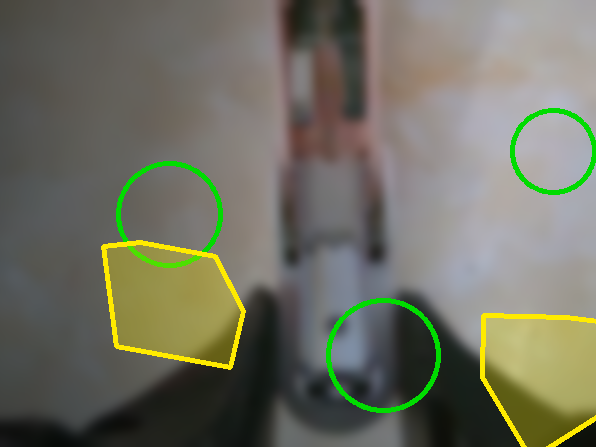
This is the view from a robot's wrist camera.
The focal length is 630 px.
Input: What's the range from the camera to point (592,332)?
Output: approx. 17.1 cm
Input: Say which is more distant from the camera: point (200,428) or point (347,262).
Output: point (347,262)
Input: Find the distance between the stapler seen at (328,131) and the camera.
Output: approx. 13.6 cm
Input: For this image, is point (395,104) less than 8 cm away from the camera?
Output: nope
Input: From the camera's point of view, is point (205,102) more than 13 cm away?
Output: yep
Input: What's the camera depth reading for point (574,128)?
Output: approx. 16.8 cm
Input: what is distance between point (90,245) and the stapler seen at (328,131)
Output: approx. 8.6 cm
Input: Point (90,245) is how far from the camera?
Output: approx. 18.5 cm
